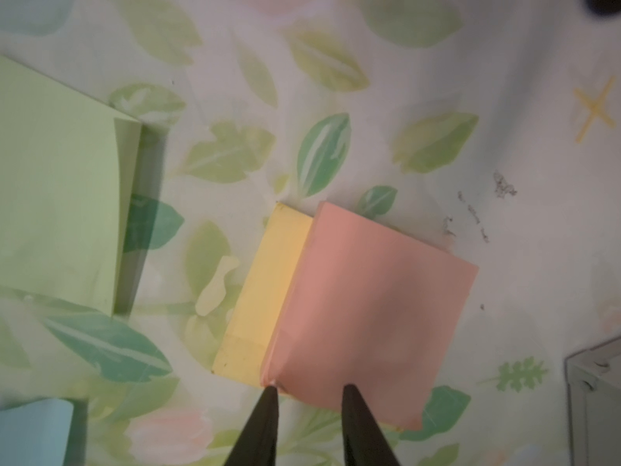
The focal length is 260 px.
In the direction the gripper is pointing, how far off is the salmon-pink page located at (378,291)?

1.0in.

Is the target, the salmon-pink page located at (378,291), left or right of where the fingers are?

Right.

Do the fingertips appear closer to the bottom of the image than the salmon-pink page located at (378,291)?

Yes.

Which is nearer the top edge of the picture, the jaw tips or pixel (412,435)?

The jaw tips.

